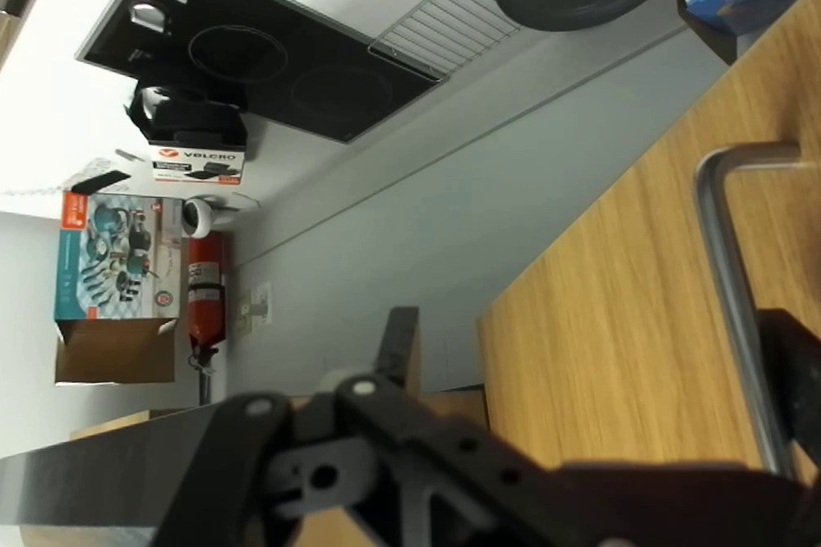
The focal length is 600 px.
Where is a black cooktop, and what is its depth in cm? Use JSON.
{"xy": [288, 65], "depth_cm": 99.5}
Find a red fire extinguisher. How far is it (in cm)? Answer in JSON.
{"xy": [205, 303], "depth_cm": 161.8}
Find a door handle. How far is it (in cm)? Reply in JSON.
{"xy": [741, 326], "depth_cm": 14.7}
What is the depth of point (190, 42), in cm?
91.0
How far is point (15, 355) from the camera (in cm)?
139.3
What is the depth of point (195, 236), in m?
1.46
